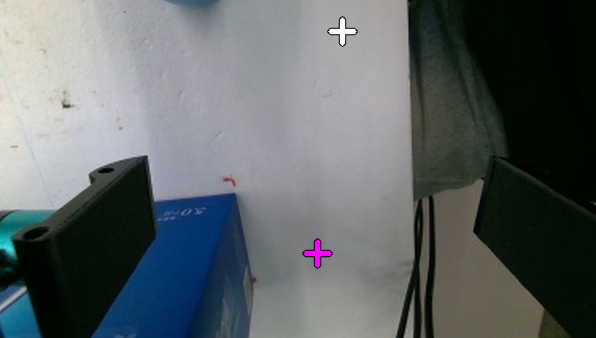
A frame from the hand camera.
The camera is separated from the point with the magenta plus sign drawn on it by 11.8 inches.
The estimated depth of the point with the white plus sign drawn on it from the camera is 9.5 inches.
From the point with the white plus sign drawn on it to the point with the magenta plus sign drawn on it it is 7.1 inches.
